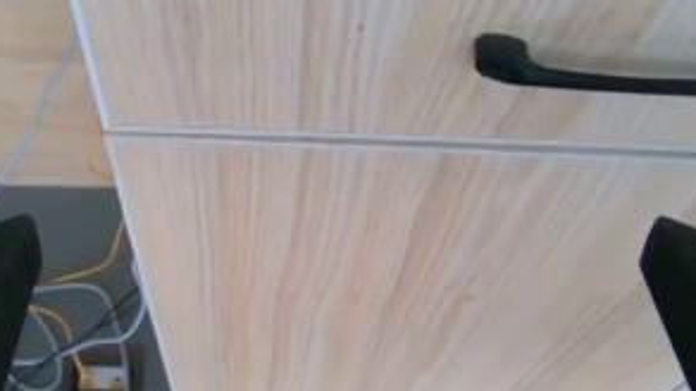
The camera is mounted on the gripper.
In camera coordinates, the drawer handle at (630, 82) has a depth of 0.37 m.
Measured from the camera, point (337, 89) is 0.38 m away.
The distance from the camera to point (582, 139) comes out to 0.43 m.
Of the two, point (458, 120) and point (58, 22), the one nearest the camera is point (458, 120).
The segment joining point (325, 156) and the drawer handle at (630, 82) has a length of 0.15 m.
Point (351, 87) lies at roughly 0.38 m from the camera.
Point (325, 156) appears at a camera distance of 0.43 m.
